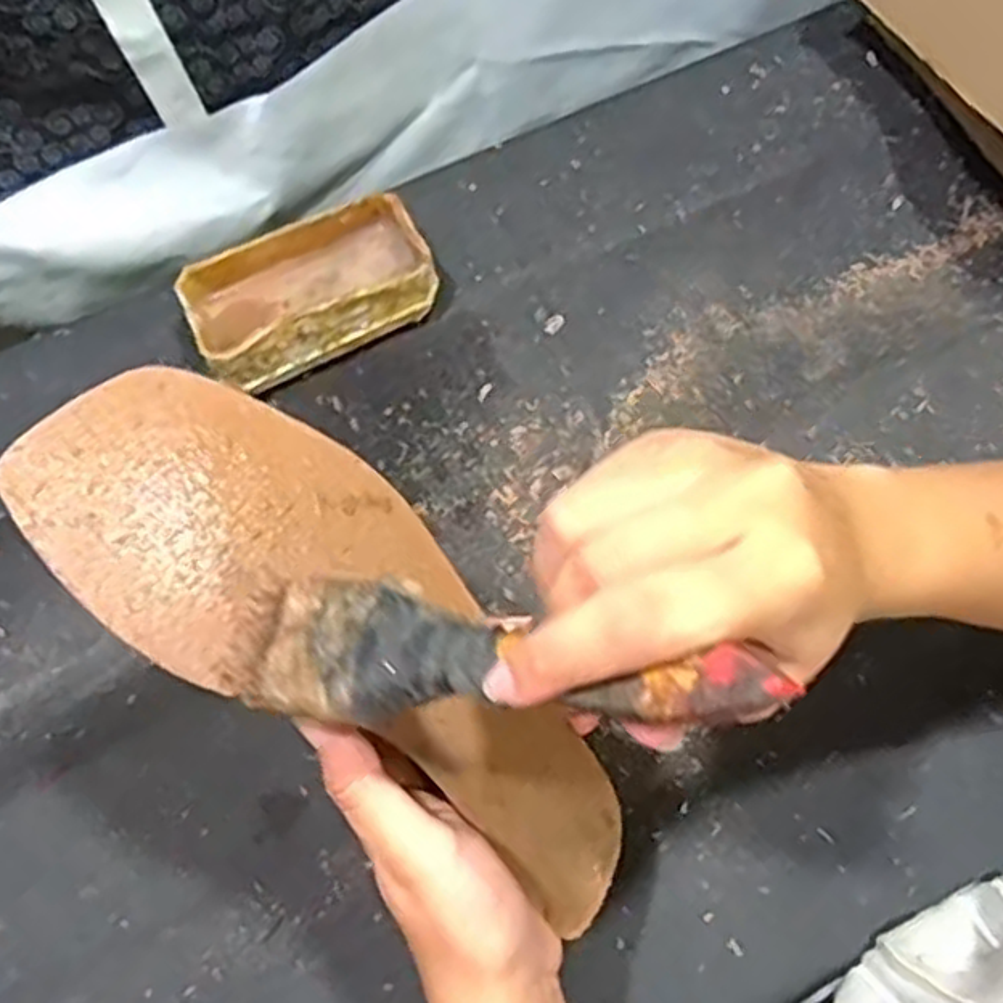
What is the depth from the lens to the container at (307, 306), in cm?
52.4
